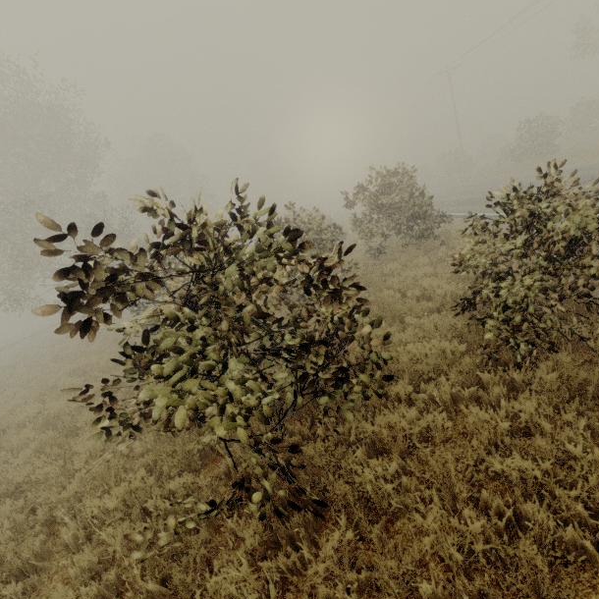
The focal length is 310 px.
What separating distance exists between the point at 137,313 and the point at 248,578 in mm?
10436

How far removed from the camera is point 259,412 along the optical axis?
9.56 ft

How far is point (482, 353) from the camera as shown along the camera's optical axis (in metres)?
4.60

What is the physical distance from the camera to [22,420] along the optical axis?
365 inches

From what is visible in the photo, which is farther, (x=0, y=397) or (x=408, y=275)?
(x=0, y=397)

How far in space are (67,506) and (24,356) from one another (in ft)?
79.1

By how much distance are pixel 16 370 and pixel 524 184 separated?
30.8m

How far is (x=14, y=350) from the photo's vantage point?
3169 centimetres

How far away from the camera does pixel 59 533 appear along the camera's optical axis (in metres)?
4.94

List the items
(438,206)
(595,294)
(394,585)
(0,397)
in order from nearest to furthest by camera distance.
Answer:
(394,585), (595,294), (0,397), (438,206)

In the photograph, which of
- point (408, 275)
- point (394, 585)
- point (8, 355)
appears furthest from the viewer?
point (8, 355)

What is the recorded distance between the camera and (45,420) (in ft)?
26.6

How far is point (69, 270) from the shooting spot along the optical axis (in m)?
2.39

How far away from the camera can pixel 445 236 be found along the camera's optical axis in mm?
12126

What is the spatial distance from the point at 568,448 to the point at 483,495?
859 mm

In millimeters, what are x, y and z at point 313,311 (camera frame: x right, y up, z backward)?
(192, -163, -4221)

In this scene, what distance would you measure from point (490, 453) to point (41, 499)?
7.04m

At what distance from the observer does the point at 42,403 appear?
1095 centimetres

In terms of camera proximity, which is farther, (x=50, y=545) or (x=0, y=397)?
(x=0, y=397)

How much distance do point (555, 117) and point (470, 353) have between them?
28306 mm

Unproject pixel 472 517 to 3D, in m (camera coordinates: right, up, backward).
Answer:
(1.52, -1.92, -2.78)
